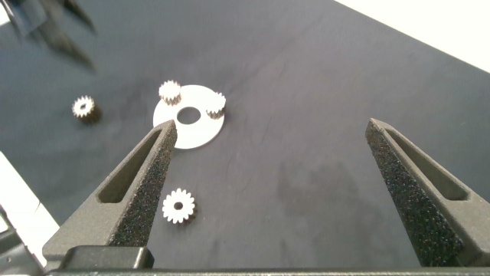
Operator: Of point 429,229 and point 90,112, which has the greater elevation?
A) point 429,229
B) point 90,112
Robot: A) point 429,229
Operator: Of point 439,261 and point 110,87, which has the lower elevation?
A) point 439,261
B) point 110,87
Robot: B) point 110,87
